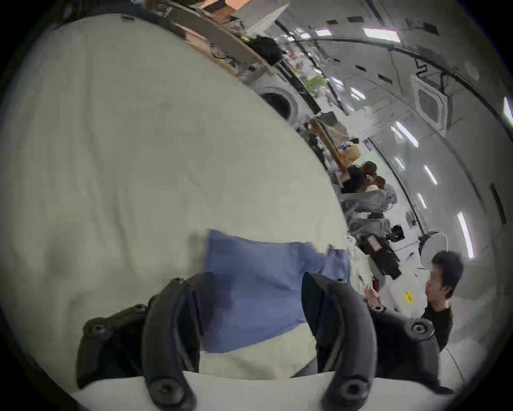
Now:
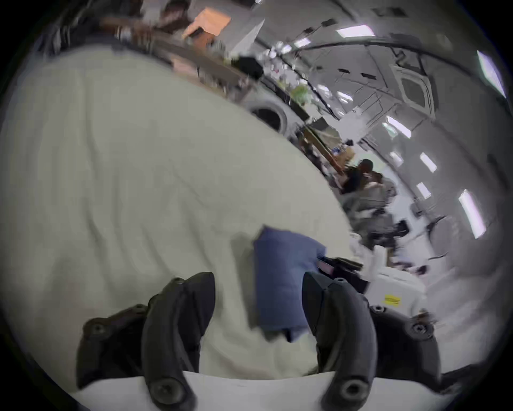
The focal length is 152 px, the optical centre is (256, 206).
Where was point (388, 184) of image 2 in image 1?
[389, 191]
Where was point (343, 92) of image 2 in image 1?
[356, 89]
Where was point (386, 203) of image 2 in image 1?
[384, 208]
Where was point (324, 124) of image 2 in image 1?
[334, 119]
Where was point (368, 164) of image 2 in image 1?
[372, 166]
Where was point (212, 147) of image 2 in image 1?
[223, 140]
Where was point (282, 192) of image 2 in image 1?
[288, 192]
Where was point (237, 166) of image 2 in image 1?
[247, 163]
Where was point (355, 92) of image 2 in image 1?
[368, 91]
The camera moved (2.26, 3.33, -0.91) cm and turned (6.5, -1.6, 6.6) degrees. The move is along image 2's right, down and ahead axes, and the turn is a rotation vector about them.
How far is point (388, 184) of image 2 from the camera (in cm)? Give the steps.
Same point in image 1: (389, 191)
Lens distortion: too large to triangulate
Depth ≈ 112.4 cm
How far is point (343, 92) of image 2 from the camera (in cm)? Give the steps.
Same point in image 1: (356, 89)
Lens distortion: too large to triangulate
Depth ≈ 532.6 cm
